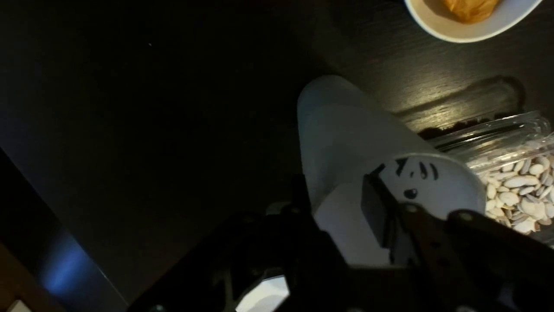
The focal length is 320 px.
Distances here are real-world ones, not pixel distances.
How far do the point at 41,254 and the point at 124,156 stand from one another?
0.703m

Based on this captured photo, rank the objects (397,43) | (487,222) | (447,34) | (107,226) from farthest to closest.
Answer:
(107,226) > (397,43) > (447,34) > (487,222)

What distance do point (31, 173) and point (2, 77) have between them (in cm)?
10.3

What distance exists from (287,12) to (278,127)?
10.9cm

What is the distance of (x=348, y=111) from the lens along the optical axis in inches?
8.32

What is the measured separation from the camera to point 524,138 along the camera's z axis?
0.324 meters

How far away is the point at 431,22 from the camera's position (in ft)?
0.768

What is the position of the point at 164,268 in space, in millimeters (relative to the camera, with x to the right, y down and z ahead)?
(-151, 146, 421)

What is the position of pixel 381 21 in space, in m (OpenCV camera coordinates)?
(0.092, -0.122, 0.284)

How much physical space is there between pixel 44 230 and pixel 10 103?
0.622m

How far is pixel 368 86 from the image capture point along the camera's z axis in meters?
0.314

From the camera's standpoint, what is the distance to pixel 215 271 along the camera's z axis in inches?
3.61

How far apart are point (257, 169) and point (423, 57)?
20.1 centimetres

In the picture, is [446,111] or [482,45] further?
[446,111]

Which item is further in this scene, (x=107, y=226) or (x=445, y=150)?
(x=107, y=226)

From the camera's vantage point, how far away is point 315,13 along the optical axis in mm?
278

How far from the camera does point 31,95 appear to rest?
0.990ft

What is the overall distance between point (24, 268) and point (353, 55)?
1.005 meters

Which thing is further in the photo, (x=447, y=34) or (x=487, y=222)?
(x=447, y=34)

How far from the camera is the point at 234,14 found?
0.902ft

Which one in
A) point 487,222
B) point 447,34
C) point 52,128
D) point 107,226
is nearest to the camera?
point 487,222

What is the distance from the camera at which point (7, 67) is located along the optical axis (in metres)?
0.288

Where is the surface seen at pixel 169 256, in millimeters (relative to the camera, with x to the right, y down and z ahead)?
(-142, 128, 412)
